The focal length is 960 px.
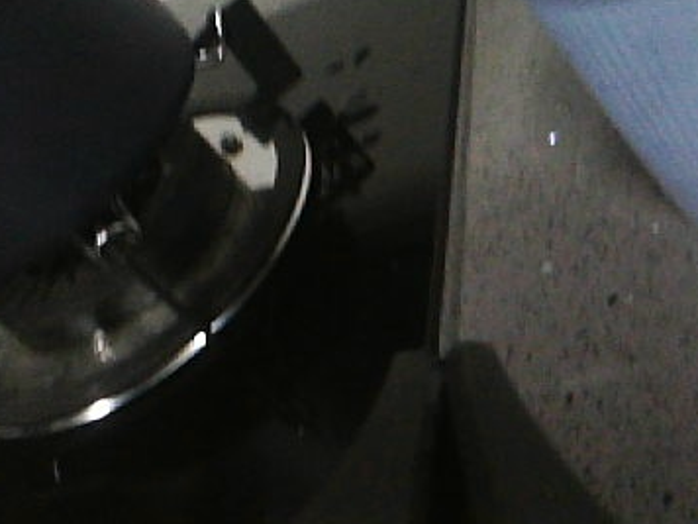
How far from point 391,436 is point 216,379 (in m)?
0.26

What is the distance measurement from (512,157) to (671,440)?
13.3 centimetres

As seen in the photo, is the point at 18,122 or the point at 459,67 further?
the point at 459,67

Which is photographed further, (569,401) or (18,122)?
(18,122)

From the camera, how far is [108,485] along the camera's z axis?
1.132ft

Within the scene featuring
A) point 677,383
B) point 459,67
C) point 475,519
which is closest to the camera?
point 475,519

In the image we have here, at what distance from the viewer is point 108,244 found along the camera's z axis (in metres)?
0.35

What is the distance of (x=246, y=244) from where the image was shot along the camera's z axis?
0.37 meters

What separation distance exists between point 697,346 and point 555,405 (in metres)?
0.04

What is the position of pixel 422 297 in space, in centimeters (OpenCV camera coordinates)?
(2.4, 1.2, 32.2)

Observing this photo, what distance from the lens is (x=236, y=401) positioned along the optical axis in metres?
0.34

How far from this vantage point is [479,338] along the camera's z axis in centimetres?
30.3

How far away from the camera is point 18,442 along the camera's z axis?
0.39 metres

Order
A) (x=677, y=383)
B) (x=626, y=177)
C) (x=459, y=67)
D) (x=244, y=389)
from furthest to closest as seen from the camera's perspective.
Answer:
(x=459, y=67), (x=244, y=389), (x=626, y=177), (x=677, y=383)

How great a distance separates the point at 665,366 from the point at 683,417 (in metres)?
0.02

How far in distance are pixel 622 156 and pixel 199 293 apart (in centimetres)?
15.9

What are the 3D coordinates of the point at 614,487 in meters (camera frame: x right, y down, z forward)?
(0.068, 0.057, 0.251)

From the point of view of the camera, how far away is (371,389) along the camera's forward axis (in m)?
0.31

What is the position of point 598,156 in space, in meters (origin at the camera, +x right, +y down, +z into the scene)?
(0.086, -0.036, 0.327)

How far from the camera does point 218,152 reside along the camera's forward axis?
15.07 inches

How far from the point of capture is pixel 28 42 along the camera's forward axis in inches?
11.44

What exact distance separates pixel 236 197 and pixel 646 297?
168 mm

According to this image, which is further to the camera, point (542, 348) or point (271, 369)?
point (271, 369)
